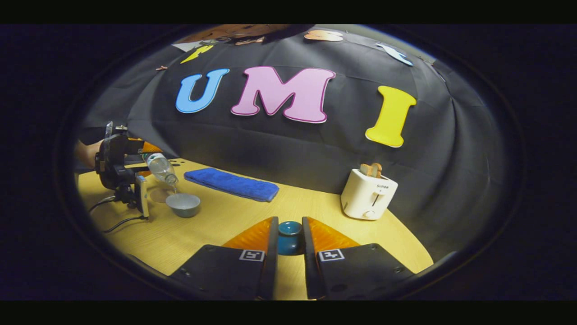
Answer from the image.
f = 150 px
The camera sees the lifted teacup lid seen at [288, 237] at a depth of 114 mm.
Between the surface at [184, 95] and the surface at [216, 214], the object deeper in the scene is the surface at [184, 95].
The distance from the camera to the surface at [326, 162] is 537 mm.
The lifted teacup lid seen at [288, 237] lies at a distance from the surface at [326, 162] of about 455 mm.
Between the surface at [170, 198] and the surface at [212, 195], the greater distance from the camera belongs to the surface at [212, 195].
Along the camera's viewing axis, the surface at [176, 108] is 583 mm out.
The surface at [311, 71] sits 473 mm from the camera.
